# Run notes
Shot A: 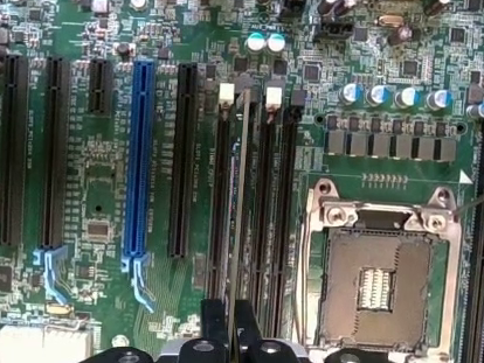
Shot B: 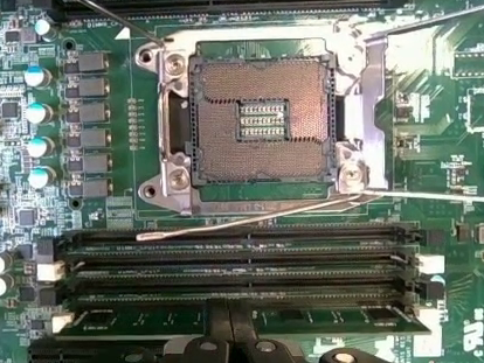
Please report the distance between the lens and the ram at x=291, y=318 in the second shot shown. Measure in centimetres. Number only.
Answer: 18.5
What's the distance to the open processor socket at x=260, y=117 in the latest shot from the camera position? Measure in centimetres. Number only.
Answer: 19.2
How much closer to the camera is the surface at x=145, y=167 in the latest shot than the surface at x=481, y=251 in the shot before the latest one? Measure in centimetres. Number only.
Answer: 3.9
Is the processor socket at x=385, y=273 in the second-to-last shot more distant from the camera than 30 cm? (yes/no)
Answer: No.
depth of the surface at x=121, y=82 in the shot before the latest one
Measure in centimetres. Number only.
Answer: 21.6
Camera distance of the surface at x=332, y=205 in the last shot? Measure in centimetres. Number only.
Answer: 19.6
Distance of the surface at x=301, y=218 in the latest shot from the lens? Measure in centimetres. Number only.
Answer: 19.6
